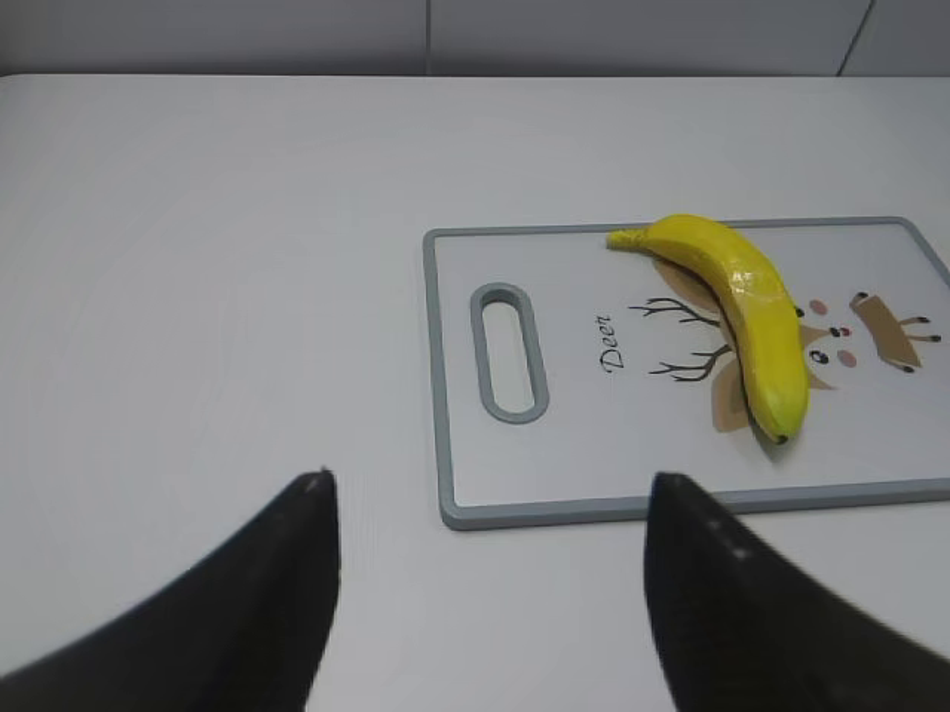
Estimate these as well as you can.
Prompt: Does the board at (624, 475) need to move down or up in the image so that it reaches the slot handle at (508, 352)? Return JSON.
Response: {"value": "up"}

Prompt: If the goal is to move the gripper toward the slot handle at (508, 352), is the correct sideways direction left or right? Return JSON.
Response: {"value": "right"}

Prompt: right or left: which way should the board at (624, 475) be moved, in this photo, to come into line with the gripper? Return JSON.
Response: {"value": "left"}

